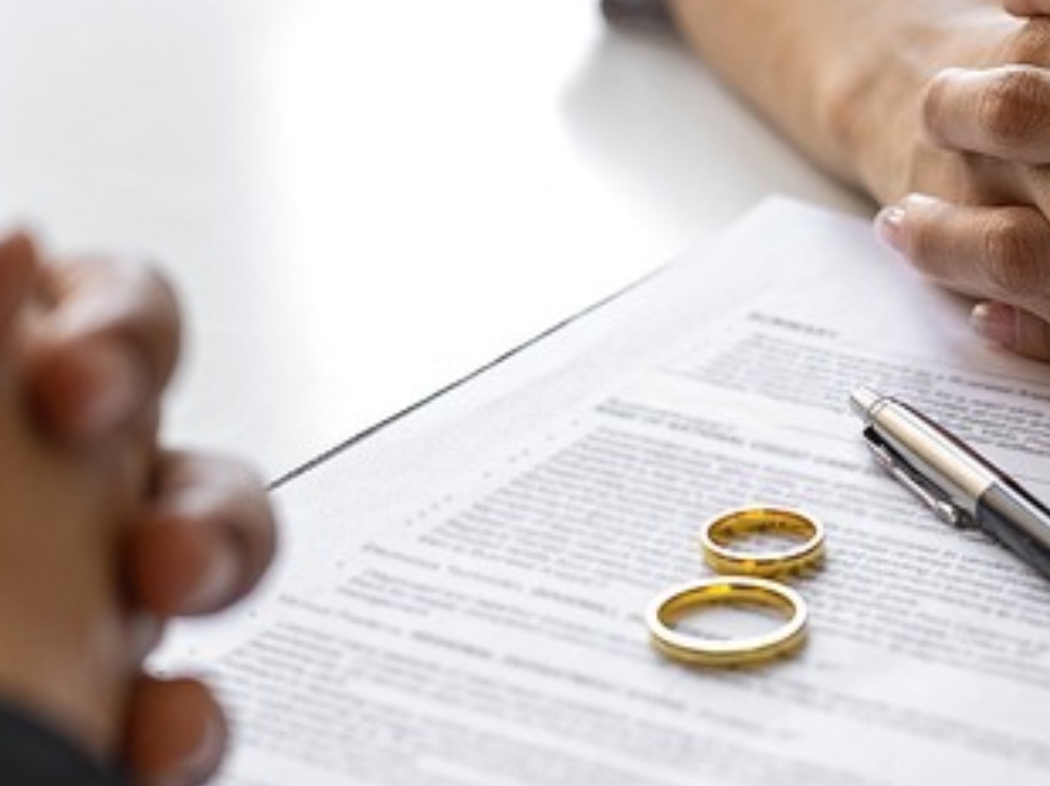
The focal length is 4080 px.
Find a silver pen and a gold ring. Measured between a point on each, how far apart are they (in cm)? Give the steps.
Silver pen: at (1038, 536), depth ≈ 67.4 cm
Gold ring: at (726, 645), depth ≈ 64.5 cm
Offset in the image plane ≈ 5.4 cm
Depth offset = 67.4 − 64.5 = 2.9 cm
Straight-line distance = √(offset in the image plane² + depth offset²) = √(5.4² + 2.9²) = 6.1 cm
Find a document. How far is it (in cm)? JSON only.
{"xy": [851, 774], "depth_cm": 61.8}
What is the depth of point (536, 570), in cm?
67.6
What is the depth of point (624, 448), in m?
0.722
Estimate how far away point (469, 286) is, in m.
0.814
